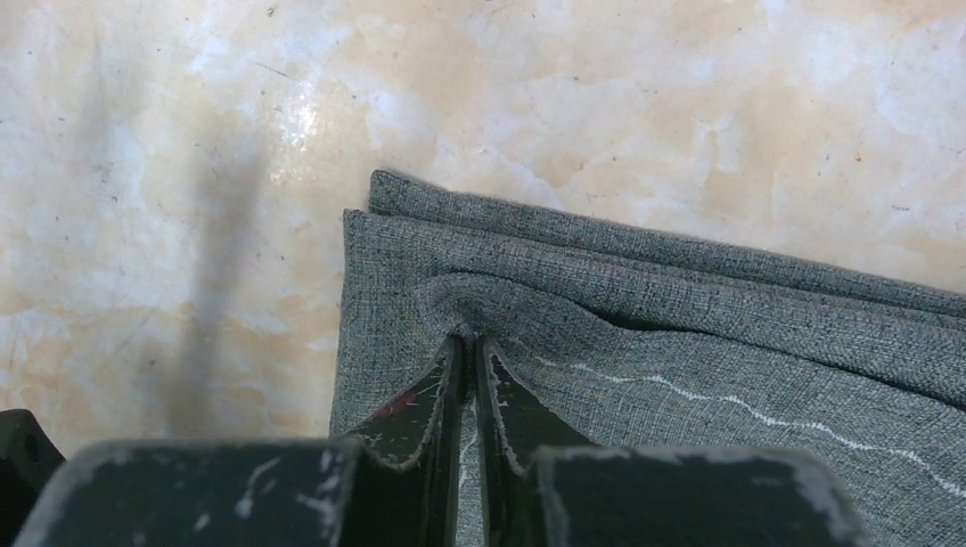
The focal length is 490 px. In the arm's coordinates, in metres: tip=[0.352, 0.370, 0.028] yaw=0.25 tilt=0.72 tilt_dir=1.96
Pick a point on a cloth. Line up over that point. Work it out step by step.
Cloth: at (686, 341)
Spot straight below the gripper: (473, 337)
Error right in the image: about 0.063 m
Error up in the image: about 0.004 m
Image right, in the arm's axes = (cos(yaw), sin(yaw)) = (cos(0.25), sin(0.25)) = (0.969, 0.247)
Image up, in the arm's axes = (-sin(yaw), cos(yaw)) = (-0.247, 0.969)
Move = error right * image right + error up * image up = 0.063 * (0.969, 0.247) + 0.004 * (-0.247, 0.969) = (0.060, 0.019) m
Goal = tip + move = (0.352, 0.370) + (0.060, 0.019) = (0.412, 0.389) m
Length of the move = sqrt(0.060^2 + 0.019^2) = 0.063 m
Lined up already (within 0.02 m)? 0.063 >= 0.02, so no
